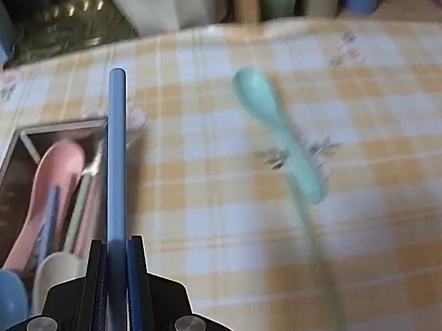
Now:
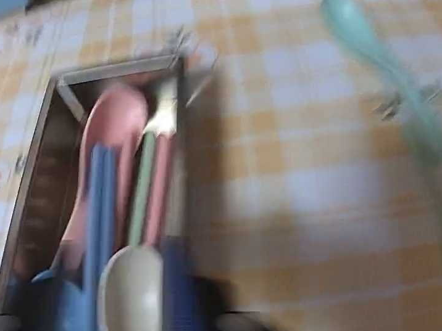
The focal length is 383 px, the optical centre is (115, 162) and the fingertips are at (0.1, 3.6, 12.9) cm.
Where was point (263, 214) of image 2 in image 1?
[162, 239]
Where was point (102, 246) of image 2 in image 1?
[41, 256]
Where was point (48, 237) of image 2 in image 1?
[3, 248]
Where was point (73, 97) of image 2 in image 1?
[31, 144]
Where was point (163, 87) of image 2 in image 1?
[99, 141]
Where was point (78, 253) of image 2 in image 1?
[23, 261]
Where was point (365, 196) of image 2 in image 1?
[244, 228]
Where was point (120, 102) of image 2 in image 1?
[64, 150]
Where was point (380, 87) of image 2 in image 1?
[272, 145]
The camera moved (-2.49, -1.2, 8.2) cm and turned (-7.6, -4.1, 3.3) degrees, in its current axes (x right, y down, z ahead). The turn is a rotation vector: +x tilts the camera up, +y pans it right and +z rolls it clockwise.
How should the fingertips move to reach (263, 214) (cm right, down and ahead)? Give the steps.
In image 1: (162, 239)
Lens distortion: too large to triangulate
Estimated depth ~ 19.9 cm
Right of the camera ~ 8.2 cm
Down from the camera ~ 2.9 cm
From the fingertips = (right, down, depth) - fingertips = (8.2, 2.9, 19.9) - (0.1, 3.6, 12.9) = (8.1, -0.7, 7.0) cm
Would closing now pinch that exact spot? no
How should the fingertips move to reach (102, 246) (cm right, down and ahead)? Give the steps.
In image 1: (41, 256)
Lens distortion: small
Corrected for the turn = (41, 256) rotated by (7.6, 4.1, -3.3) degrees = (74, 206)
Shift in y = 206 - 246 = -40 px
Pixels from centre = 206 - 162 = 44 px
Depth = (focal length * move down - pixels from centre * move ahead) / shift = (383 * (-1.2) - 44 * 8.2) / (-40) = (-459.6 - 360.8) / (-40) = -820.4 / (-40) = 20.5 cm
Right of the camera = (x - centre x) * depth / focal length = (102 - 115) * 20.5 / 383 = -0.7 cm
Down from the camera = (y - centre y) * depth / focal length = (246 - 162) * 20.5 / 383 = 4.5 cm
From the fingertips = (right, down, depth) - fingertips = (-0.7, 4.5, 20.5) - (0.1, 3.6, 12.9) = (-0.8, 0.9, 7.6) cm
Would closing now pinch that exact spot? no
